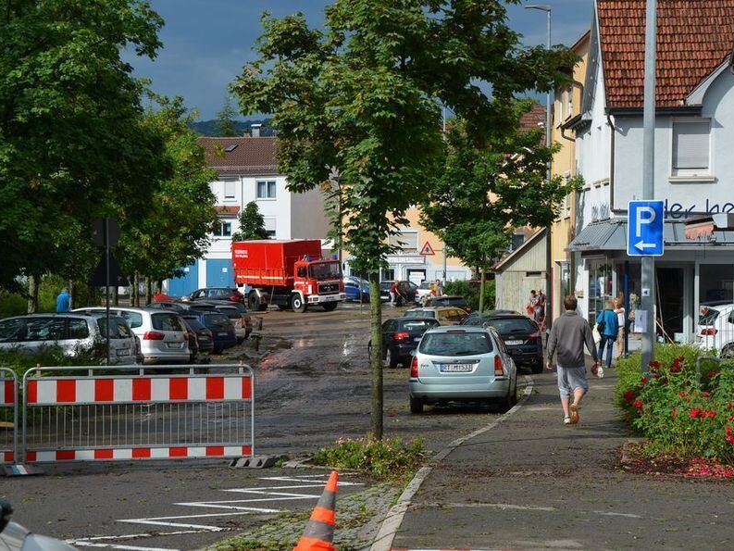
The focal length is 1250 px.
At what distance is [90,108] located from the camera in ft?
75.7

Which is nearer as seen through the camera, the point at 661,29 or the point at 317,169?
the point at 317,169

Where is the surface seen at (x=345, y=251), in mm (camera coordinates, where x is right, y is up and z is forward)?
(-248, 280, 14553)

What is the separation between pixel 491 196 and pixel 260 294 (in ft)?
62.2

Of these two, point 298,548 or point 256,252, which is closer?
point 298,548

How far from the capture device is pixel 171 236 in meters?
47.5

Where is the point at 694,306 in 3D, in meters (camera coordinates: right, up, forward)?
(9.28, -0.89, 35.49)

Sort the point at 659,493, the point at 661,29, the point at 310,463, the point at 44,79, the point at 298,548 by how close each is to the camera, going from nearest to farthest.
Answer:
the point at 298,548 < the point at 659,493 < the point at 310,463 < the point at 44,79 < the point at 661,29

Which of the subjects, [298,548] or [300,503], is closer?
[298,548]

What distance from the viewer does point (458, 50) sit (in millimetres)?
14393

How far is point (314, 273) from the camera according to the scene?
231 ft

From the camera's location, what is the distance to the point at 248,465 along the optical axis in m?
13.8

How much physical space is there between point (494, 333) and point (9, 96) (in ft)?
31.4

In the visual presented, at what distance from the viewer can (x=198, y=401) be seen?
1386 cm

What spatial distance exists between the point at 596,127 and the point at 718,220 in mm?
17895

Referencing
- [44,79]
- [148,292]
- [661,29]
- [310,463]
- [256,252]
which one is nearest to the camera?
[310,463]

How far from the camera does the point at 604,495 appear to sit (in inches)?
430

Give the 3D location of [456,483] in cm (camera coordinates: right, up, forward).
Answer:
(84, -194, 1163)

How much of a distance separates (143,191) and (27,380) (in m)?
11.6

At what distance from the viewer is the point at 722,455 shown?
12.4 m

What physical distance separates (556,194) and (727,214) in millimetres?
23069

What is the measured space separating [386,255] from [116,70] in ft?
41.0

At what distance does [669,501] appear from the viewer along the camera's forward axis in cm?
1061
